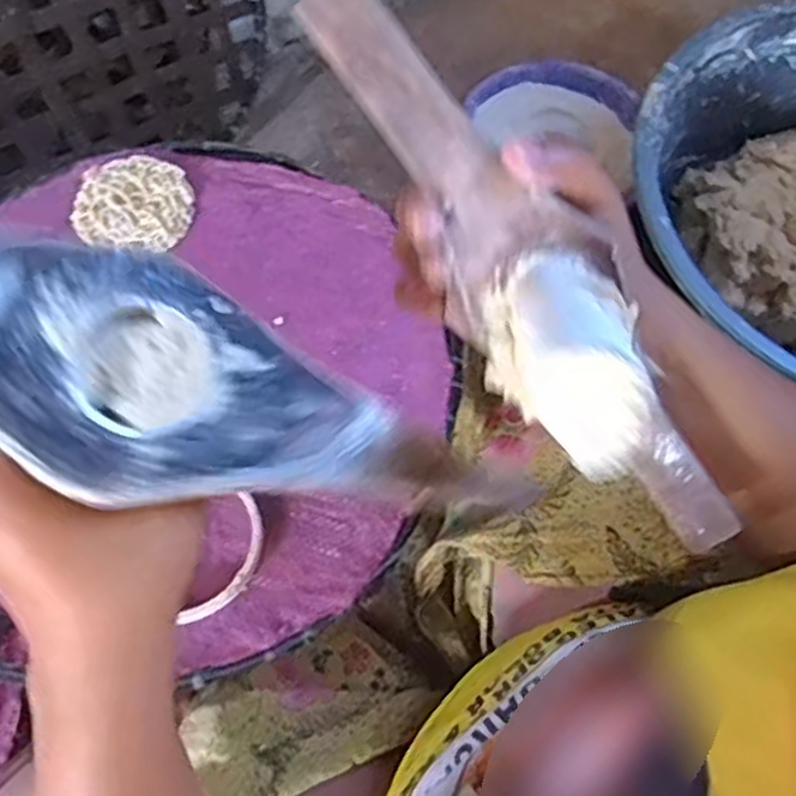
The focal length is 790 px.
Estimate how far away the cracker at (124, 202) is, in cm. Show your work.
Edges: (71, 204), (196, 203)
Actual span ≈ 8.6 cm
Apparent span = √((196 − 71)² + (204 − 203)²) = 125 px
Depth = focal length × actual span ÷ apparent span = 790 × 8.6 ÷ 125 = 54.4 cm
